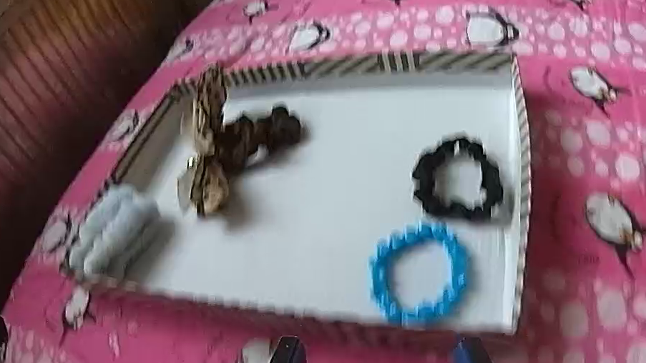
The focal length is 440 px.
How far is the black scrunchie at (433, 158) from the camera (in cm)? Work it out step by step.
Physical size ≈ 5.4 cm
Opposite edges: (415, 184), (499, 175)
Size in pixels = √((499 - 415)² + (184 - 175)²) = 84 px
Depth = focal length × physical size / size in pixels = 440 × 5.4 / 84 = 28.3 cm
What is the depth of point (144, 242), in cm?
30.8
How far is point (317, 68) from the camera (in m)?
0.36
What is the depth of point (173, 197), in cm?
34.3
